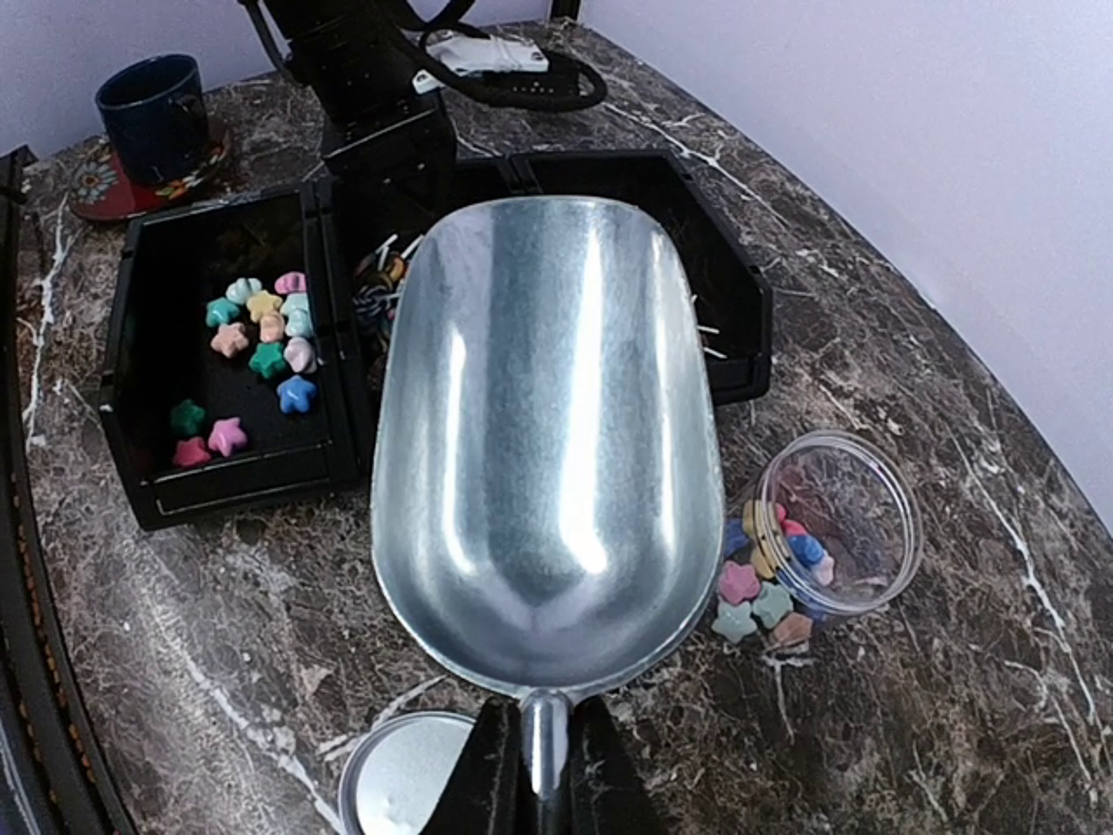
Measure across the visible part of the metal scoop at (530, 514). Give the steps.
Physical span ≈ 5.8 cm
Endpoints: (373, 514), (722, 514)
Apparent span = 722 - 373 = 349 px
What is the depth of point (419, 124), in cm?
26.8
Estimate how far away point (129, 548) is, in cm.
26.7
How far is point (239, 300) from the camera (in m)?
0.34
